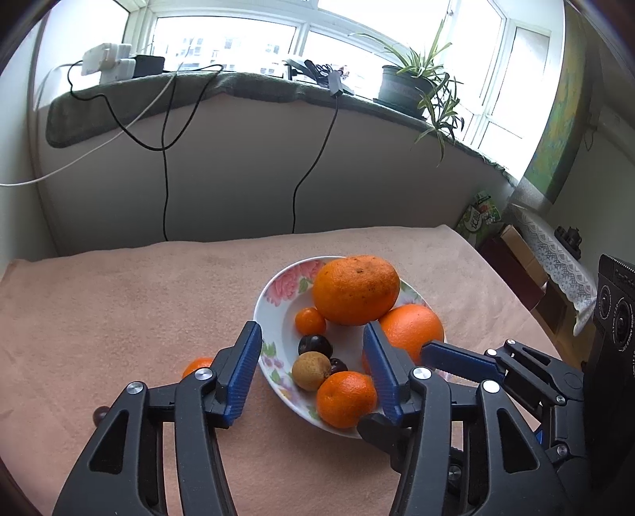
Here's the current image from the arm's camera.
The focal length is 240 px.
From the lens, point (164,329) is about eighteen centimetres away.
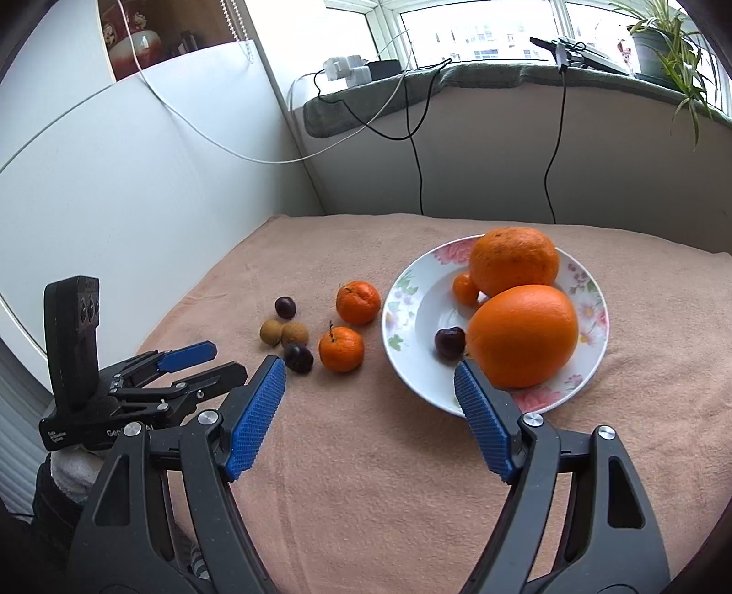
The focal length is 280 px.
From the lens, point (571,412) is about fourteen centimetres away.
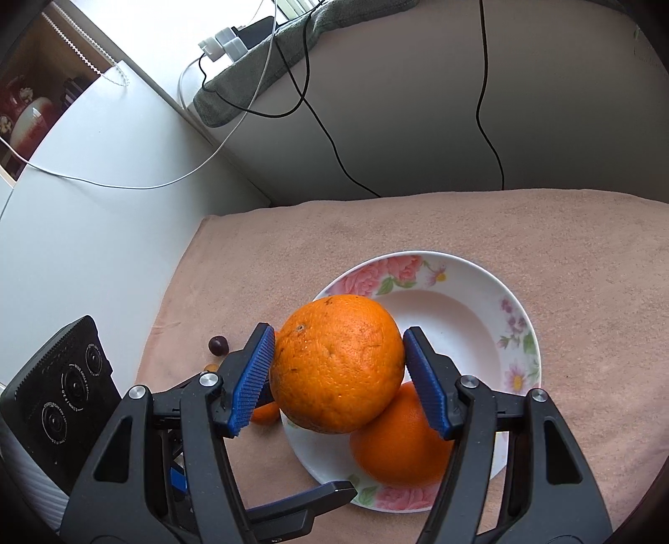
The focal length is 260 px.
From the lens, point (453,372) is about eight centimetres away.
